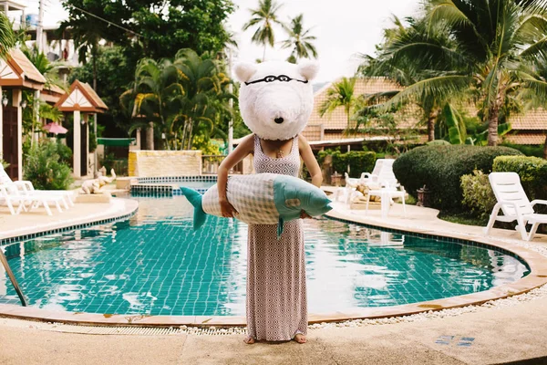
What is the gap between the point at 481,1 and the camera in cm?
1547

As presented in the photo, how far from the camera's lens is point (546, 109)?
17.0 m

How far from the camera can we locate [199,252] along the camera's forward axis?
970cm

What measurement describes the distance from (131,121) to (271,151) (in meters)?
33.5

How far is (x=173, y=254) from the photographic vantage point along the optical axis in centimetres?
947

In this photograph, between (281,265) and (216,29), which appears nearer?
(281,265)

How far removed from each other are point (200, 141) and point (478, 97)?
1533 centimetres

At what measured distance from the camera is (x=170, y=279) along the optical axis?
766 centimetres

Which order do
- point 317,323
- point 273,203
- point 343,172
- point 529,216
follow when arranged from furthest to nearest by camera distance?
point 343,172 → point 529,216 → point 317,323 → point 273,203

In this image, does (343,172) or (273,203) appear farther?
(343,172)

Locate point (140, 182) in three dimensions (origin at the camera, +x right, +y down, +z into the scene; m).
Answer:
(-5.39, 0.02, 24.95)

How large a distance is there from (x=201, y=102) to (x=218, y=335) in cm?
2378

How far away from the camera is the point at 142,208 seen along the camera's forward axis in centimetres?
1641

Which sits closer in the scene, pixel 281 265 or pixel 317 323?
pixel 281 265

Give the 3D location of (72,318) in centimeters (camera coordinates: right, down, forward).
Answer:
(-163, 110, 500)

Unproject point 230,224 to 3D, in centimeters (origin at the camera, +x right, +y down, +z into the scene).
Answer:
(-94, 92, 1327)

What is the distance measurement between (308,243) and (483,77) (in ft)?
28.7

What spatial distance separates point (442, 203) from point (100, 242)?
7865mm

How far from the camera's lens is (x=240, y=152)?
418cm

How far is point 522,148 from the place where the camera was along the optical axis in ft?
86.6

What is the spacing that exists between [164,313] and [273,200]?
2962 mm

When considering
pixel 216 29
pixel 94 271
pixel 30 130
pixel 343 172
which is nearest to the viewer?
pixel 94 271

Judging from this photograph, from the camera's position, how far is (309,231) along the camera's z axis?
12078mm
